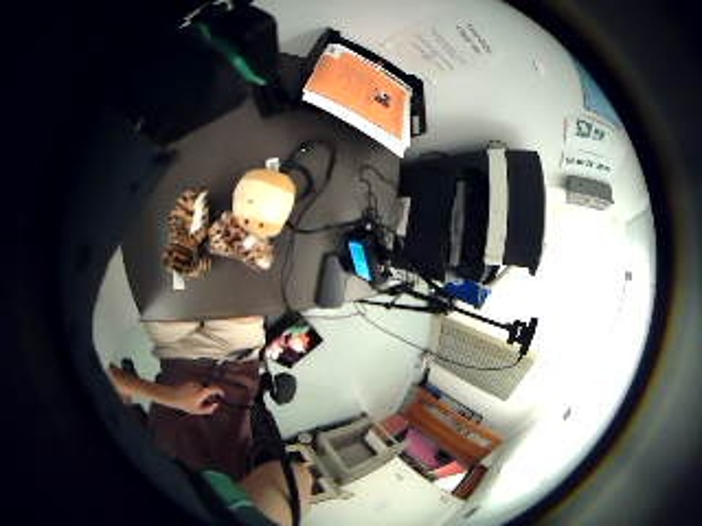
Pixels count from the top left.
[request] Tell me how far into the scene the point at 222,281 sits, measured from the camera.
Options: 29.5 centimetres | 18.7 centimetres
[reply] 29.5 centimetres
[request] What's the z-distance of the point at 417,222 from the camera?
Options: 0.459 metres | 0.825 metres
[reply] 0.825 metres
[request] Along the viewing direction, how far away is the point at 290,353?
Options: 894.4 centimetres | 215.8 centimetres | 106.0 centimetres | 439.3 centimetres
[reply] 106.0 centimetres
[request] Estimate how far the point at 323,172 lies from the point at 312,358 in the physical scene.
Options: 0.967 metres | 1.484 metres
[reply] 1.484 metres
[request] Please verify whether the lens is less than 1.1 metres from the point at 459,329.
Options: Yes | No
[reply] No
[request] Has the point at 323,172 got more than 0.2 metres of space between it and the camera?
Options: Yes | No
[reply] Yes
